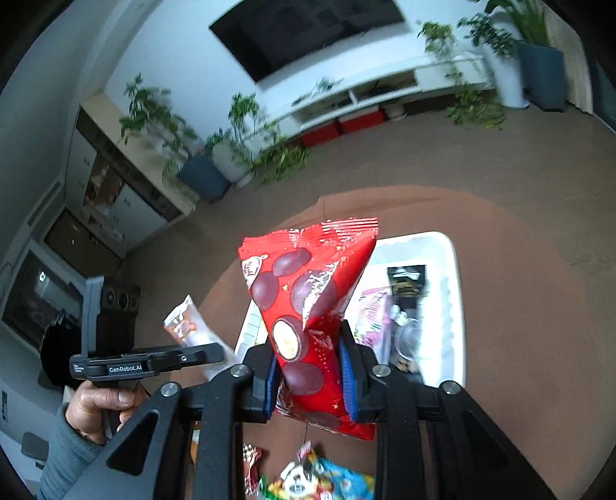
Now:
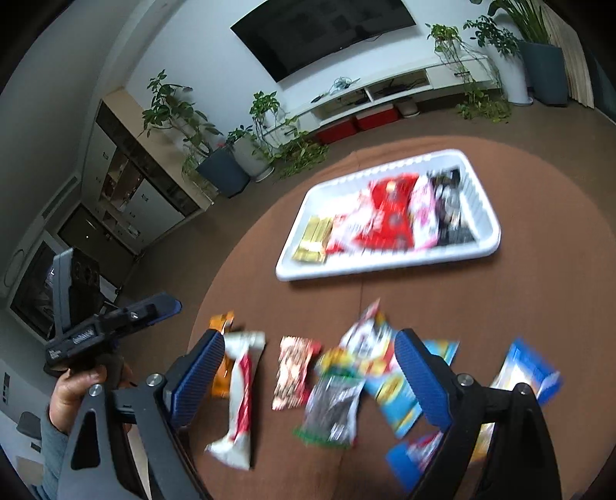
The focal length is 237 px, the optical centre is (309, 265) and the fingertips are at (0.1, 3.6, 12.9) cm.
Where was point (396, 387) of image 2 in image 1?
out of view
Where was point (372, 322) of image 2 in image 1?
[304, 465]
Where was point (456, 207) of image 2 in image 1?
[413, 346]
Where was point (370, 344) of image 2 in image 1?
[302, 484]
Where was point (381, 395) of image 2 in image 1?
out of view
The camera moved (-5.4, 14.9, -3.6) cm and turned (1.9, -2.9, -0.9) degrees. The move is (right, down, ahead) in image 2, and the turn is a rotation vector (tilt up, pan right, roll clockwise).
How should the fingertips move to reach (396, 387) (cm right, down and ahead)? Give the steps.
Match in image 1: out of view, so can't triangulate
Depth ≈ 15.6 cm
Right of the camera ≈ 6.7 cm
Down from the camera ≈ 9.4 cm
From the fingertips = (right, down, depth) - fingertips = (6.7, 9.4, 15.6) - (0.1, 3.6, 12.9) = (6.6, 5.8, 2.7) cm
Is that point where the fingertips would close? no
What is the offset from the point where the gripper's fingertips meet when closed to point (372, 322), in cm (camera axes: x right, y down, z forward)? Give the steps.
Match in image 1: (304, 465)
Lens distortion: too large to triangulate
Depth ≈ 19.9 cm
Right of the camera ≈ 5.6 cm
Down from the camera ≈ 5.1 cm
From the fingertips = (right, down, depth) - fingertips = (5.6, 5.1, 19.9) - (0.1, 3.6, 12.9) = (5.5, 1.5, 7.0) cm
Is that point where the fingertips would close? no
